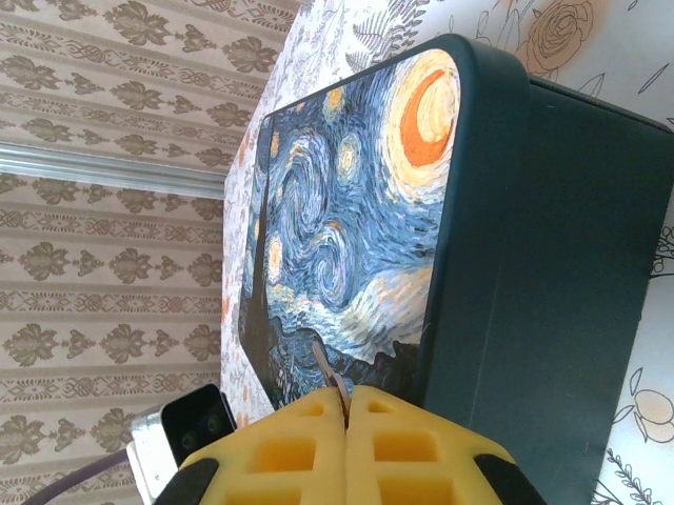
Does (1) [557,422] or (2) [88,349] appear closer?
(1) [557,422]

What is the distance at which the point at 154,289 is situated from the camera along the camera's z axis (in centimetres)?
76.7

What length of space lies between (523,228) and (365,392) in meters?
0.049

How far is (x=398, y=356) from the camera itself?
9.1 cm

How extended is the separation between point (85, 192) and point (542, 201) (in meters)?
0.855

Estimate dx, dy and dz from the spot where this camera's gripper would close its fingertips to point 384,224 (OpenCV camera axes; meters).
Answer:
(0.010, -0.042, 0.007)

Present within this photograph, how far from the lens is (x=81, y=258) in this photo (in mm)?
729

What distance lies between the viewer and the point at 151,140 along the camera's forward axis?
0.726 m

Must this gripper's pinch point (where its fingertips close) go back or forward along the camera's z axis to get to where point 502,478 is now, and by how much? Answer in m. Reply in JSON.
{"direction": "back", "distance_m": 0.036}

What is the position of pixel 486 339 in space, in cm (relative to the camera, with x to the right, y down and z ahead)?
(3.2, 1.9, 9.0)

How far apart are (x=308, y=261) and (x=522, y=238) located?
0.247 feet

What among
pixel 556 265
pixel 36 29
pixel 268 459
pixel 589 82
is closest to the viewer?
pixel 268 459

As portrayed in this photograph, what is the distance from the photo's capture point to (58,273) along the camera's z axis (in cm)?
70.8

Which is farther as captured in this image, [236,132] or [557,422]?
[236,132]

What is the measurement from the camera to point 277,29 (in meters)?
0.510

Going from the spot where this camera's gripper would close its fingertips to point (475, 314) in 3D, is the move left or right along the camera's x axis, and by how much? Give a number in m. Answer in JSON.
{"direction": "right", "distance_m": 0.028}

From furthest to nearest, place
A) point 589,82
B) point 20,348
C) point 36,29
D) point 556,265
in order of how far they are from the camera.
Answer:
1. point 20,348
2. point 36,29
3. point 589,82
4. point 556,265

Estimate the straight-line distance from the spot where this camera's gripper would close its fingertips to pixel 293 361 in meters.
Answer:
0.061

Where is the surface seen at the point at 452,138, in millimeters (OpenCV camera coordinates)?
(22, -22, 80)

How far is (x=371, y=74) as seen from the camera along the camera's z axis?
111 millimetres

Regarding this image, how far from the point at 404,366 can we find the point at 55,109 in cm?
74.6

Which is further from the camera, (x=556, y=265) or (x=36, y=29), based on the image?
(x=36, y=29)

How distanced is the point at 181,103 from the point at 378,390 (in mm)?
659

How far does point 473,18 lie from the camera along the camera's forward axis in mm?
187

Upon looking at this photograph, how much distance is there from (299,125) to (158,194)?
74.6 cm

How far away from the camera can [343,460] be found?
0.206ft

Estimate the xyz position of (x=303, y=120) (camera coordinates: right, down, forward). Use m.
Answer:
(-0.014, -0.050, 0.157)
